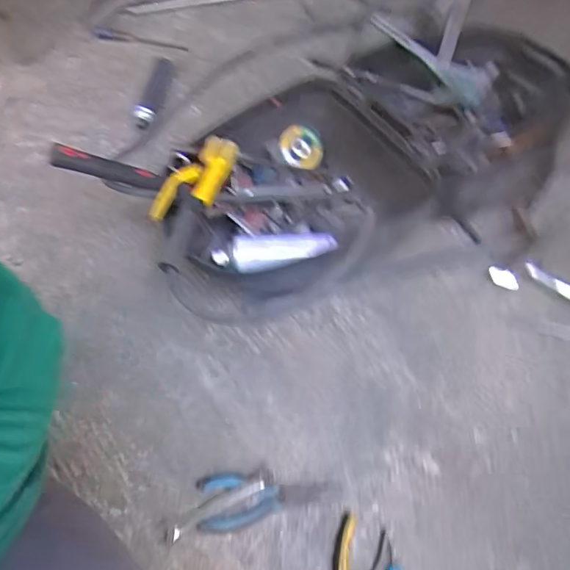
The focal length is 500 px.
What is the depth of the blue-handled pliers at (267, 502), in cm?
68.0
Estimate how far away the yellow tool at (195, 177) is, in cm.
79.6
